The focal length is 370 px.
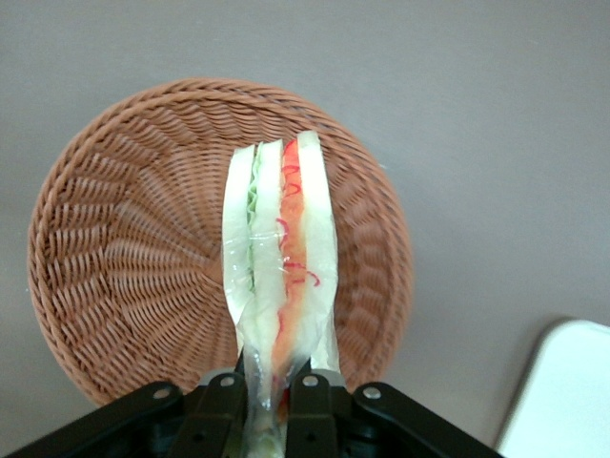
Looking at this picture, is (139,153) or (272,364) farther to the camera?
(139,153)

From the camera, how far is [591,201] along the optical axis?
323 millimetres

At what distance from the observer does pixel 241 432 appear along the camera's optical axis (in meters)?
0.105

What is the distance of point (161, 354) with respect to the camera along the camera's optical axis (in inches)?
13.22

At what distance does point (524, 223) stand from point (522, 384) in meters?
0.153

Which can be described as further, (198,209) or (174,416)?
(198,209)

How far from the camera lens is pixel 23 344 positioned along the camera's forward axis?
0.348 metres

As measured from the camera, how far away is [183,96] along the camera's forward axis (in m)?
0.260

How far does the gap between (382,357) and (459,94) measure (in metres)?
0.226

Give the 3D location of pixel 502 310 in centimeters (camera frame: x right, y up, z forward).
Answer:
(17.9, -7.0, 33.8)

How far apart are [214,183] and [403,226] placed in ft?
0.519

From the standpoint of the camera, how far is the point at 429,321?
34.0 centimetres

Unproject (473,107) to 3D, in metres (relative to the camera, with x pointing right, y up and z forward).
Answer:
(0.141, 0.108, 0.313)

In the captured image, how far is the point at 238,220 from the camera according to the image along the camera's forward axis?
0.161 meters

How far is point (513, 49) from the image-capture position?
1.004 feet

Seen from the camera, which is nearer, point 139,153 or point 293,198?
point 293,198

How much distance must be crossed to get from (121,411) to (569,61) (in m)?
0.390

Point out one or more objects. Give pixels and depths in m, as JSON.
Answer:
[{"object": "sandwich", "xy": [280, 277], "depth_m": 0.142}, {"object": "basket", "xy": [124, 248], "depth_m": 0.321}]
